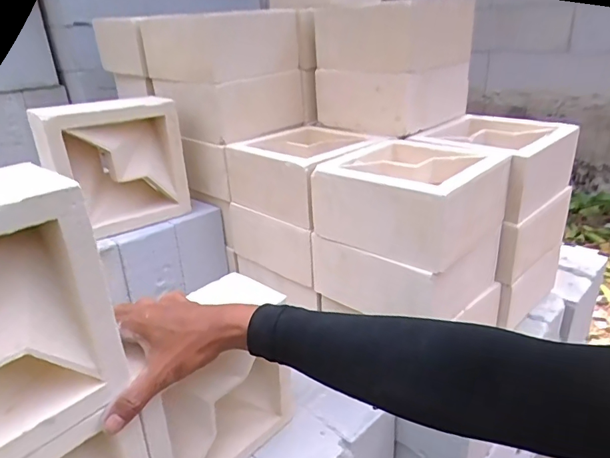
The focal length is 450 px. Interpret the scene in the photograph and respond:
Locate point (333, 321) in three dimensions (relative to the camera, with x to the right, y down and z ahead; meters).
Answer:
(0.026, 0.084, 0.406)

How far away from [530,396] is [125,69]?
2.615ft

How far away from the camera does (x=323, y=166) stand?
1.892ft

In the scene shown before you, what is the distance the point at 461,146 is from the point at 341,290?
26.6cm

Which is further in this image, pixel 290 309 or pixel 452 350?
pixel 290 309

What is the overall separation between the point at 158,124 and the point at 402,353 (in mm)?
508

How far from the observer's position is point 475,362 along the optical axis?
14.33 inches

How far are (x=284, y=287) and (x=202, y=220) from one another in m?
0.177

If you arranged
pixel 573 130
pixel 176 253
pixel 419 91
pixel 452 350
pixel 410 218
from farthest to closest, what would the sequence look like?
pixel 419 91, pixel 176 253, pixel 573 130, pixel 410 218, pixel 452 350

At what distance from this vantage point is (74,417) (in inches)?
14.40

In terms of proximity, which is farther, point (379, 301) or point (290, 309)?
point (379, 301)

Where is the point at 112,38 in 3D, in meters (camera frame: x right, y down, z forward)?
(-0.339, -0.336, 0.794)

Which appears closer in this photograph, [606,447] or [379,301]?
[606,447]

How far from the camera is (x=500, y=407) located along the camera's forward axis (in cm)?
34.4

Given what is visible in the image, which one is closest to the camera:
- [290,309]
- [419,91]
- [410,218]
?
[290,309]

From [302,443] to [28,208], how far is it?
0.436m

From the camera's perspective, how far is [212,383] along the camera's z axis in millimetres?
487

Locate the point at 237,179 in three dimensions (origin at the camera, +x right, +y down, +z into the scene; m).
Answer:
(-0.108, -0.080, 0.723)

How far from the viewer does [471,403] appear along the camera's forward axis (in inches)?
13.87

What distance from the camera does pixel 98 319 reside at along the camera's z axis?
1.180 feet

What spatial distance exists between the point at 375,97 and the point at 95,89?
642mm

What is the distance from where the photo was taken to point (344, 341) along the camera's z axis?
39.3cm

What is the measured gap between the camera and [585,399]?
32.3 cm
